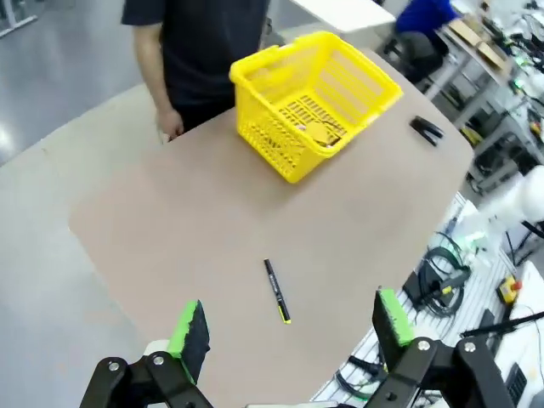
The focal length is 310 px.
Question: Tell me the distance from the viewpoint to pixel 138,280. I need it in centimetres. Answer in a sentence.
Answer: The depth of pixel 138,280 is 52.5 cm.

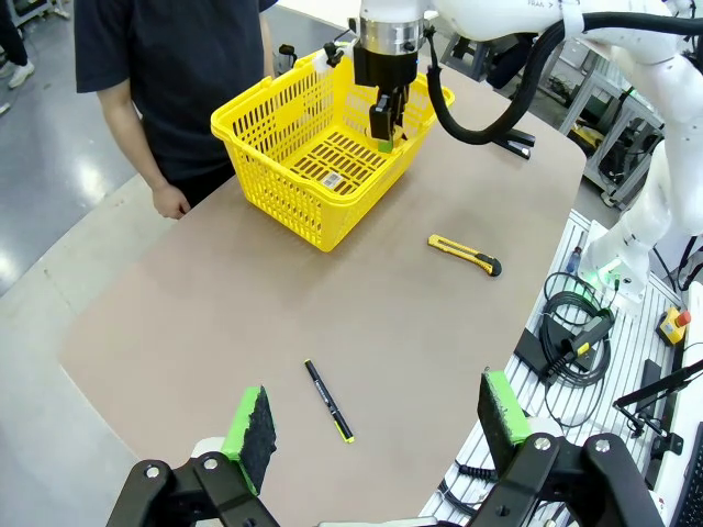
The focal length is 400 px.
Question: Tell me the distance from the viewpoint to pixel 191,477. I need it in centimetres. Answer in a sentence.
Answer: The depth of pixel 191,477 is 9.1 cm.

